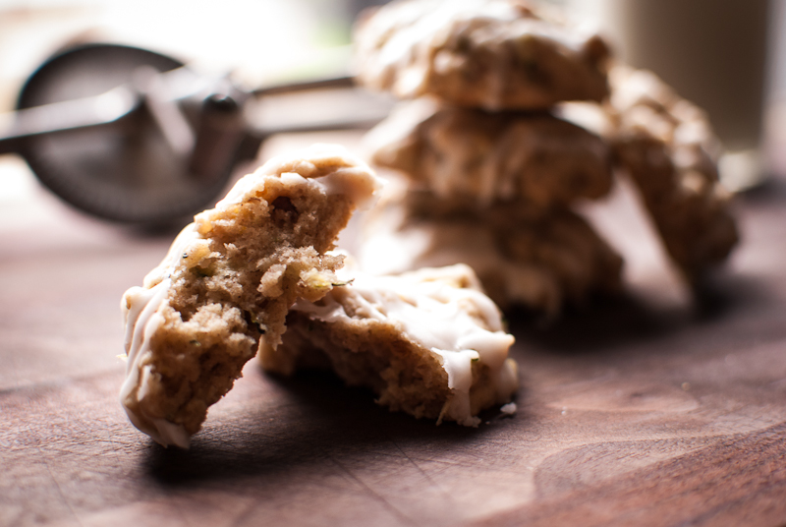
> real length of the broken cookie half at pixel (236,286)? Give it in cm. Digits only.
6.4
> Whats the length of the glazed cookie top at pixel (491,154)
Give it in cm. Digits only.
6.1
> Depth to the glazed cookie top at pixel (491,154), please. Give it in cm. Digits only.
26.9
